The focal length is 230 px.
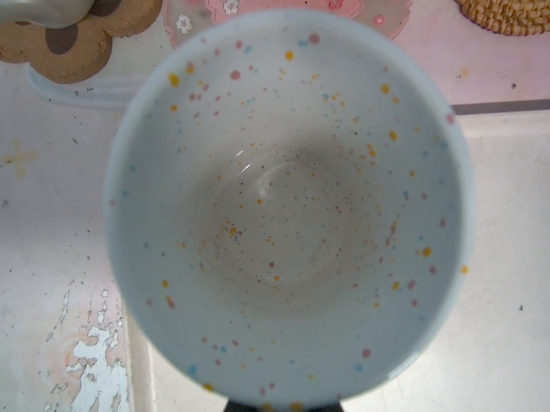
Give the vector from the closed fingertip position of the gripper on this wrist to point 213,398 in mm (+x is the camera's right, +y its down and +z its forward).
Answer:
(-43, 62, 54)

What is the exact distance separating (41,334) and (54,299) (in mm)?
25

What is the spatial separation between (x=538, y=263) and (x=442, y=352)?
0.081 meters

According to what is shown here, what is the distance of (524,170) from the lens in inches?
5.59

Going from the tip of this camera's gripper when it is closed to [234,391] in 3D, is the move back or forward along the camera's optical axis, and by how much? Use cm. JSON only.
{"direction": "back", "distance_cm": 3.6}

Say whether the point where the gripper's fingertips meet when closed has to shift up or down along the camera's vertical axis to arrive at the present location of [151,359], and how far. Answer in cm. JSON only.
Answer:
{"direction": "down", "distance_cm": 3.8}

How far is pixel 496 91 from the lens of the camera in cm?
14.5

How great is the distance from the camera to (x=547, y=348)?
13.9cm

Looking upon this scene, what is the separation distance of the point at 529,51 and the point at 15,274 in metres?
0.356

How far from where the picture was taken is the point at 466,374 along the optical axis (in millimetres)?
140

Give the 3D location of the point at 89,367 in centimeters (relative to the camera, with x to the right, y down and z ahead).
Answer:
(-12.3, 10.1, 15.2)

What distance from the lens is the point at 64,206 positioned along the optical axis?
0.509 ft

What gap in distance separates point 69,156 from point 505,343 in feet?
0.996

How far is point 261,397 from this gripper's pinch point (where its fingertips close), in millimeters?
38

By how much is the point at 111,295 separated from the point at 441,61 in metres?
0.254

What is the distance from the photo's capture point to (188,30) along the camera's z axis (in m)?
0.153

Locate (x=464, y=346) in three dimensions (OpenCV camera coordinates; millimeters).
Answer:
(123, 85, 141)

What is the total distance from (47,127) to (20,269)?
3.50 inches

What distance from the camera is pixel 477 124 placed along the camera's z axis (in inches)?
5.70

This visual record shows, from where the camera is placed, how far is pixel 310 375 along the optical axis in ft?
0.200

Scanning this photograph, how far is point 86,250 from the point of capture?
6.06 inches

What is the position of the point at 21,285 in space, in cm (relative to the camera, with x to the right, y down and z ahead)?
(-16.7, 4.9, 15.5)
